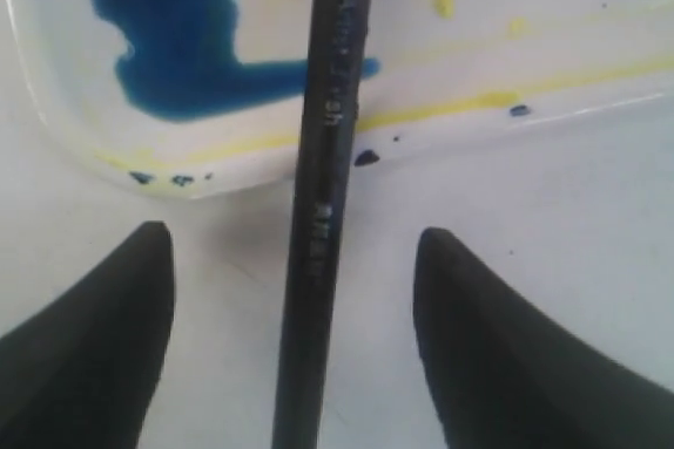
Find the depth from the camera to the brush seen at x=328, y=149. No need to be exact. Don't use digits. four inches
